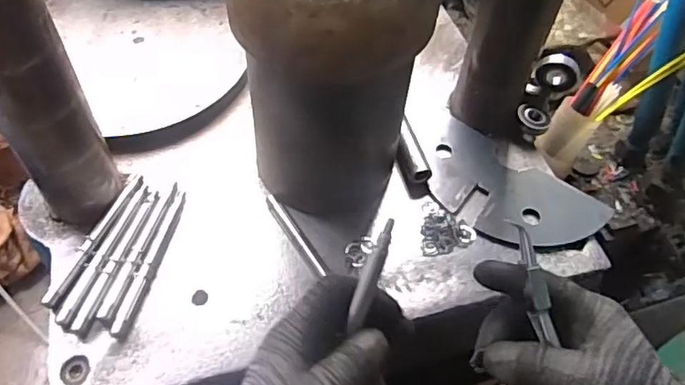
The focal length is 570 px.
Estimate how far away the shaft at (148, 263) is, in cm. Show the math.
Endpoints: (182, 191), (116, 339)
Physical span ~ 13.5 cm
Span in pixels = sqrt((182 - 116)**2 + (339 - 191)**2) = 162 px
Depth = focal length * physical span / span in pixels = 570 * 13.5 / 162 = 47.5 cm
